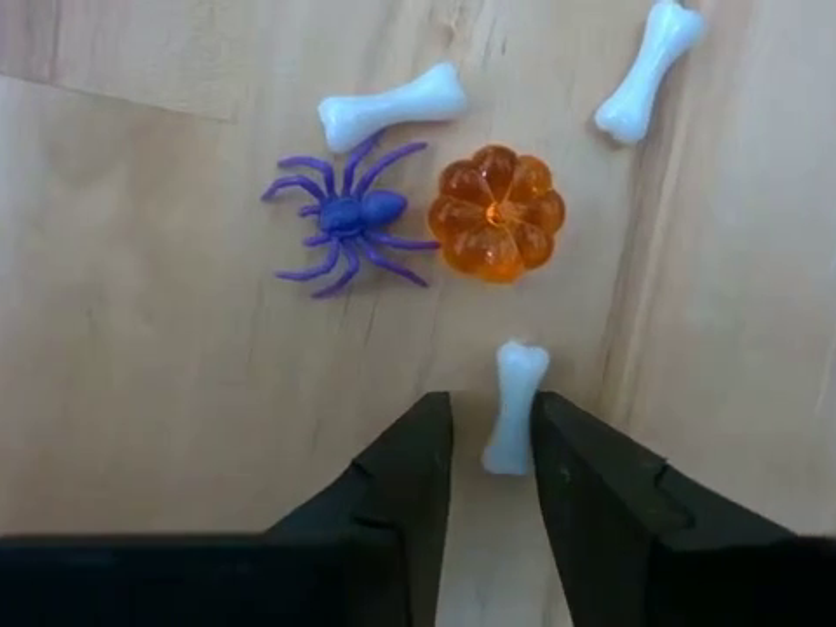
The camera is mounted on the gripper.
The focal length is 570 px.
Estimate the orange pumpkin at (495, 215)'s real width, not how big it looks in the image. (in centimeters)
around 2.1 cm
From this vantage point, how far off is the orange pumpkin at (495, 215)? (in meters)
around 0.098 m
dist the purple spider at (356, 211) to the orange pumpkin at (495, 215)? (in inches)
around 0.9 in
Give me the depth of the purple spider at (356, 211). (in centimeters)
around 9.8 cm
